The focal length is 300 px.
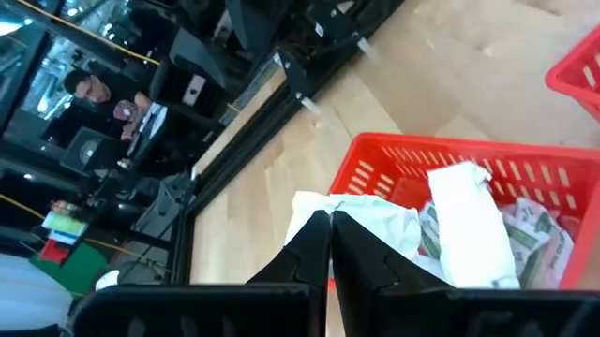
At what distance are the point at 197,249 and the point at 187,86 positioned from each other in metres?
0.321

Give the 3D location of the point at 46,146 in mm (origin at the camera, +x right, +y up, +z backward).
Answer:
(-2751, 267, -3226)

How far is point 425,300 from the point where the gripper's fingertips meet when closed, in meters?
0.069

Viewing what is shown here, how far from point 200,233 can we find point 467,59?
45.5 centimetres

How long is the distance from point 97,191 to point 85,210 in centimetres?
14.7

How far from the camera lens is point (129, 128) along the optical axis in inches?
87.17

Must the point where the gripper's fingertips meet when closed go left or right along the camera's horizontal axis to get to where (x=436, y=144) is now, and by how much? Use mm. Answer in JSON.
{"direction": "right", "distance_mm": 73}

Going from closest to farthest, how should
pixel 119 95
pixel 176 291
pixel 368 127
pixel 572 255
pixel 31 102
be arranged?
pixel 176 291, pixel 572 255, pixel 368 127, pixel 119 95, pixel 31 102

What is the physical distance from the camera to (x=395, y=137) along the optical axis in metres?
0.216

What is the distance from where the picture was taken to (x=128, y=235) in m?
2.632

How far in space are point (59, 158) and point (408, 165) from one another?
417.1cm

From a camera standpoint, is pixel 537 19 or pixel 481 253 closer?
pixel 481 253

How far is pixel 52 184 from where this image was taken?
11.131ft

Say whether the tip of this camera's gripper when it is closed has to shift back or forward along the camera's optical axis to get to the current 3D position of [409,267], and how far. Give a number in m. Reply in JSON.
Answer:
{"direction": "back", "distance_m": 0.044}

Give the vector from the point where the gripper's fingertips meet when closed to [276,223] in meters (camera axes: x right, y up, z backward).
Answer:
(-0.043, -0.045, -0.265)

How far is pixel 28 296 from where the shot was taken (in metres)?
3.446

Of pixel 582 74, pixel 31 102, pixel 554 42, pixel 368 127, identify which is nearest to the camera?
pixel 582 74

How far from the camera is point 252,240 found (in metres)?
0.394

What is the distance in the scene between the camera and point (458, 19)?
0.976 feet

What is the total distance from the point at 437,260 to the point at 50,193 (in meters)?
4.344

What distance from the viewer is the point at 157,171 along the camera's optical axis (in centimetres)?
233.5

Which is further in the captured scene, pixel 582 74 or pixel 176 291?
pixel 582 74

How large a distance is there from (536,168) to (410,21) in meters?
0.264

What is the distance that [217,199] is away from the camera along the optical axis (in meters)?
0.525

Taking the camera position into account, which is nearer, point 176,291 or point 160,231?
point 176,291

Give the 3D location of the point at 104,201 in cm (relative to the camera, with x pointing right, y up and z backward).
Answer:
(-134.8, -20.7, -205.1)

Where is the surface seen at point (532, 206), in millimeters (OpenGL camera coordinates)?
(129, -20, -168)
